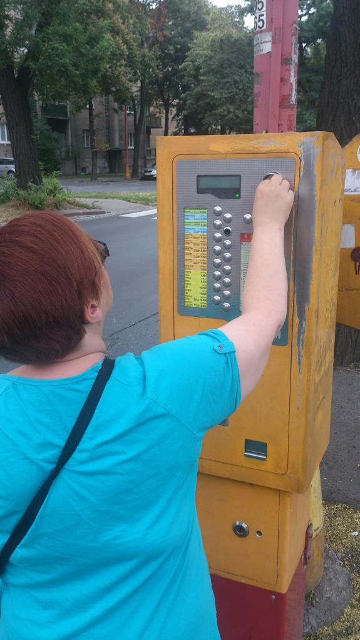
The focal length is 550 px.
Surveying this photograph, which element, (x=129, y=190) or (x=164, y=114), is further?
(x=164, y=114)

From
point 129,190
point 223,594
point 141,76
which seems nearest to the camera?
point 223,594

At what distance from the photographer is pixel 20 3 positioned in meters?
11.7

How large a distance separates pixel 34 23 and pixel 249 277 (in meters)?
12.8

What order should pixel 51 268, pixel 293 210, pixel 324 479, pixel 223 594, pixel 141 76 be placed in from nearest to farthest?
pixel 51 268 < pixel 293 210 < pixel 223 594 < pixel 324 479 < pixel 141 76

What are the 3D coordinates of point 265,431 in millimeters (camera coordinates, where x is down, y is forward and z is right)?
(336, 1662, 256)

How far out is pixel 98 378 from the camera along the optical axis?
1.02 meters

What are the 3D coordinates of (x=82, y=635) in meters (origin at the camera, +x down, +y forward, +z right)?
(0.59, 1.03, -0.18)

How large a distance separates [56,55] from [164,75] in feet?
75.5

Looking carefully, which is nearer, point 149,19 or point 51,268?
point 51,268

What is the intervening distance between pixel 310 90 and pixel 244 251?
24634 millimetres

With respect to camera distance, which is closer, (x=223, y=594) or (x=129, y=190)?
(x=223, y=594)

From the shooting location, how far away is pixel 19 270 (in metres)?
0.97

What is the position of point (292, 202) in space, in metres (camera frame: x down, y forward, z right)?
(-0.30, 1.40, 0.28)

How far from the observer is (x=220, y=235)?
158 centimetres

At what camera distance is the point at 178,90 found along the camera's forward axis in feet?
110

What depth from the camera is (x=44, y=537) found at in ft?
3.25

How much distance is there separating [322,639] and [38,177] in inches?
555

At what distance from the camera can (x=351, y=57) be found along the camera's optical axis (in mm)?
3947

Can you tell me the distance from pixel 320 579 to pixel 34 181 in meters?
13.7

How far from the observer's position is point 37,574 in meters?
1.04

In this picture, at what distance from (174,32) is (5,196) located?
22885 mm

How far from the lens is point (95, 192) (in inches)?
869
